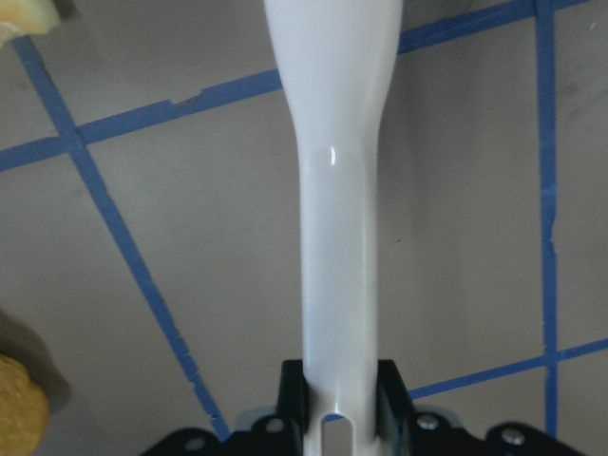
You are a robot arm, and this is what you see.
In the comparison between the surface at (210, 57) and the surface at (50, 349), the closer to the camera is the surface at (210, 57).
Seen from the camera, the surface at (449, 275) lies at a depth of 28.0 cm.
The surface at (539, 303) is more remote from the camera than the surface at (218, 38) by 8.8 cm.
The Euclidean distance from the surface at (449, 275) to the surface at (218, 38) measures 19.3 cm.
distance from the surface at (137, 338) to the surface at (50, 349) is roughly 5.5 cm
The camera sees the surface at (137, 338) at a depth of 28.0 cm.
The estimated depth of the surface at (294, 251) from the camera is 26.2 cm.
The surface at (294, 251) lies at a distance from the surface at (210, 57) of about 11.6 cm.
